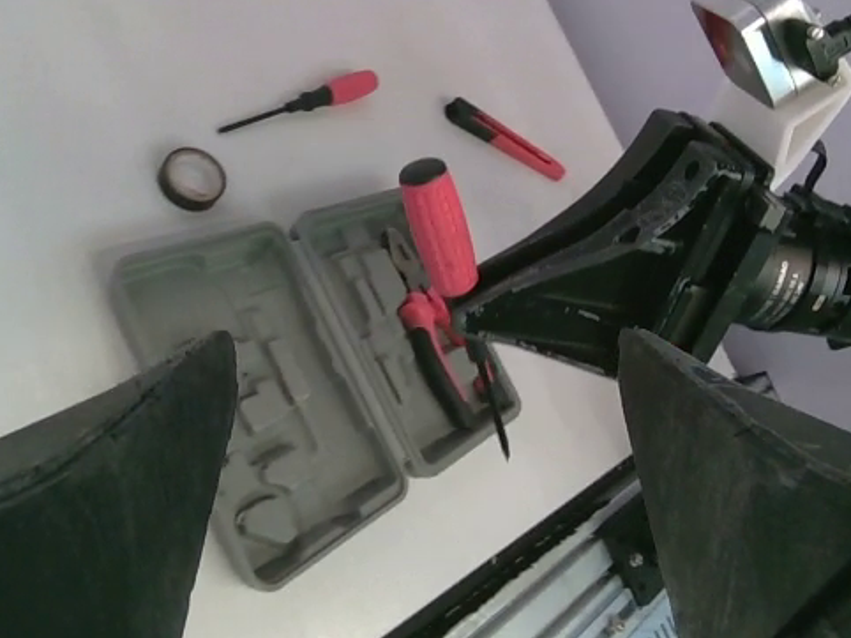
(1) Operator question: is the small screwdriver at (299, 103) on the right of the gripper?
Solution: No.
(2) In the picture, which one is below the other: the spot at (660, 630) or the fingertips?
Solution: The spot at (660, 630).
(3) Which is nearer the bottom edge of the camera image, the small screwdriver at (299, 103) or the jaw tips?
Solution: The jaw tips.
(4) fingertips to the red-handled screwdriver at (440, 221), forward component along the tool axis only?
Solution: Roughly 0.094 metres.
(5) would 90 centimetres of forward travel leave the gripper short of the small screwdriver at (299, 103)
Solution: No.
